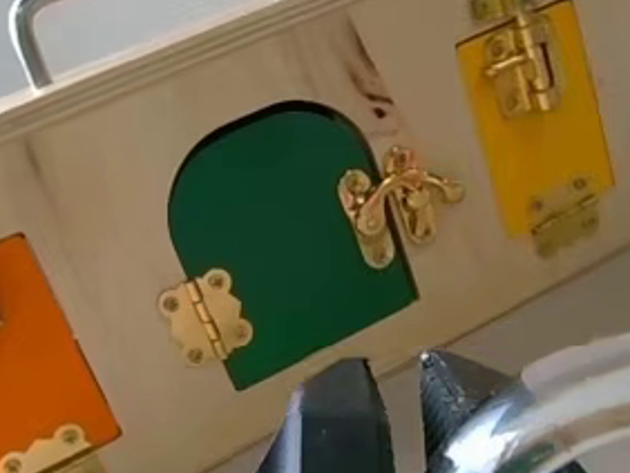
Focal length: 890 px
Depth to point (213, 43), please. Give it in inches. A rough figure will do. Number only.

10

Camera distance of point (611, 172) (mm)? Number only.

335

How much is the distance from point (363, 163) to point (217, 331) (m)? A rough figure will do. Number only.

0.07

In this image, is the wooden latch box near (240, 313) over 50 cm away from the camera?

no

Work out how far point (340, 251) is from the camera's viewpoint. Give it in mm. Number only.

293

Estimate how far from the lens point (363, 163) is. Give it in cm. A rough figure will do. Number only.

29

